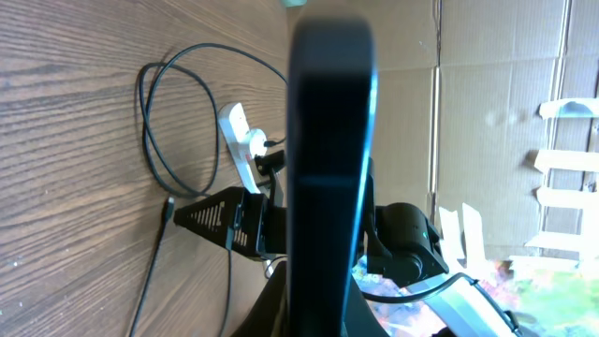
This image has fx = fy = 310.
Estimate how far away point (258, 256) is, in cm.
35.2
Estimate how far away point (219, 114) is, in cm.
53.3
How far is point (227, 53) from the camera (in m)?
0.568
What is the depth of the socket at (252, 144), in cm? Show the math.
Physical span ≈ 7.0 cm
Endpoints: (231, 153), (266, 139)
Apparent span = √((266 − 231)² + (153 − 139)²) = 38 px
Distance = focal length × physical span ÷ apparent span = 310 × 7.0 ÷ 38 = 57.1 cm
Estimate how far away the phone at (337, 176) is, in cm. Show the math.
Physical span ≈ 1.2 cm
Endpoints: (287, 175), (366, 177)
Apparent span = √((366 − 287)² + (177 − 175)²) = 79 px
Distance = focal length × physical span ÷ apparent span = 310 × 1.2 ÷ 79 = 4.7 cm
